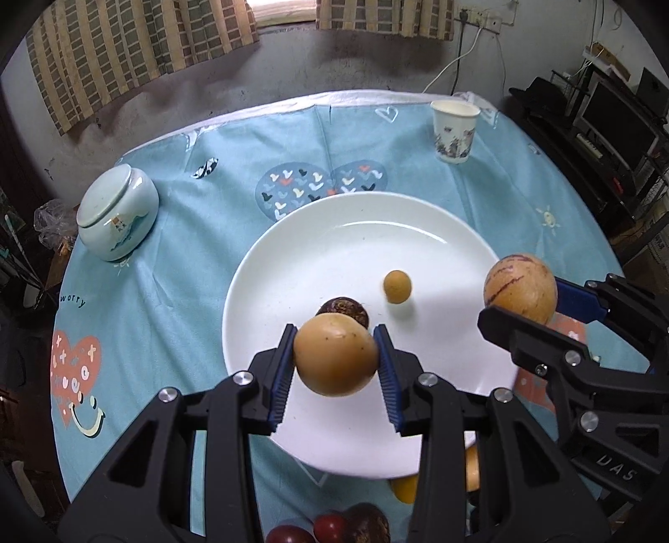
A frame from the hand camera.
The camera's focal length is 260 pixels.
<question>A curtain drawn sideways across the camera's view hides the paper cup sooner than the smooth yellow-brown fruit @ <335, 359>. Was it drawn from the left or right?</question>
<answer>Right</answer>
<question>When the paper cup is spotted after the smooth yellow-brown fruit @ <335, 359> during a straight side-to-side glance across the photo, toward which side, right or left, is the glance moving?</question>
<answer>Right</answer>
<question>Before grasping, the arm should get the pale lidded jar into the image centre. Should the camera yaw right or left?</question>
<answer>Left</answer>
